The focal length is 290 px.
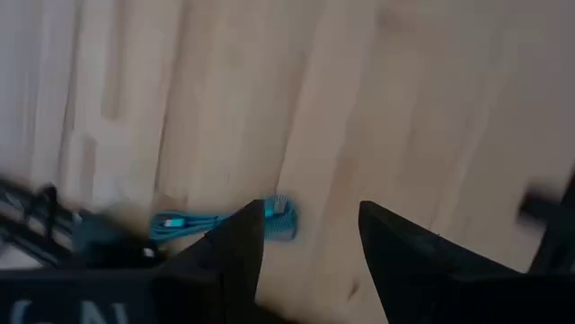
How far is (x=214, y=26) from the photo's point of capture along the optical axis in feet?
0.88

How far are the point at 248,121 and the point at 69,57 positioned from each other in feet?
0.76

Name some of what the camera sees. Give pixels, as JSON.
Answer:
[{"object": "cable", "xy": [280, 221]}]

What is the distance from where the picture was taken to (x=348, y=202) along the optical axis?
0.815 ft

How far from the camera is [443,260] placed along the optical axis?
0.206 ft

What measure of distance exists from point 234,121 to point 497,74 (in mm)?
213

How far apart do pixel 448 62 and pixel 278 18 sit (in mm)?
143

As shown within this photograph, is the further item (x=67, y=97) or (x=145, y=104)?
(x=67, y=97)

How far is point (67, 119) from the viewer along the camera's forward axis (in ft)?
1.09

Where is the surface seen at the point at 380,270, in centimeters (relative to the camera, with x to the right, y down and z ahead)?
(2.7, 3.2, 8.7)

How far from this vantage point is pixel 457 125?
21.9cm

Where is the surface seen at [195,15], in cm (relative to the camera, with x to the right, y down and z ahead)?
(-9.0, -14.1, 27.4)

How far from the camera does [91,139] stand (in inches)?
12.79

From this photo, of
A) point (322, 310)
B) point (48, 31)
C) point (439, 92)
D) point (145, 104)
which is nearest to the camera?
point (439, 92)

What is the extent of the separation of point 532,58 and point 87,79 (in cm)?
41.1

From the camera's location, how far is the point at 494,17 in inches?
8.12

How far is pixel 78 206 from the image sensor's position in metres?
0.34

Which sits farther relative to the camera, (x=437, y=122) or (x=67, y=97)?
(x=67, y=97)
